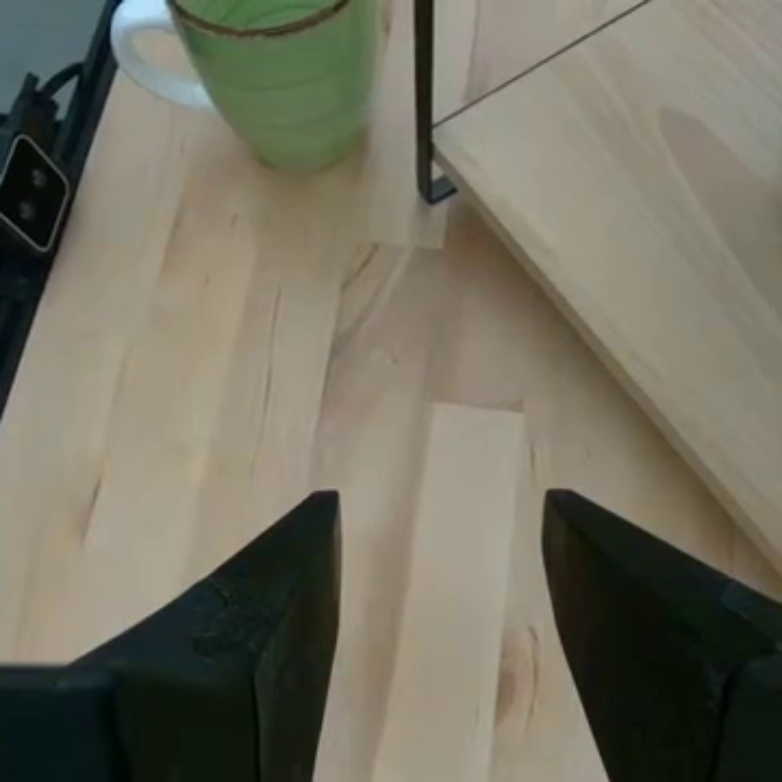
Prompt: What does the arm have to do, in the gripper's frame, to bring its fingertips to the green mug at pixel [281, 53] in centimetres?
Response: Left 5.1 cm, up 8.5 cm and forward 20.9 cm.

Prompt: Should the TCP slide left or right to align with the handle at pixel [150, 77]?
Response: Left.

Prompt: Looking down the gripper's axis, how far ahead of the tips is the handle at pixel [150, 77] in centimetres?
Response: 26.2 cm.

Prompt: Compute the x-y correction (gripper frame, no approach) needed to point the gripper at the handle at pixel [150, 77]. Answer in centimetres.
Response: Left 12.0 cm and up 8.0 cm.

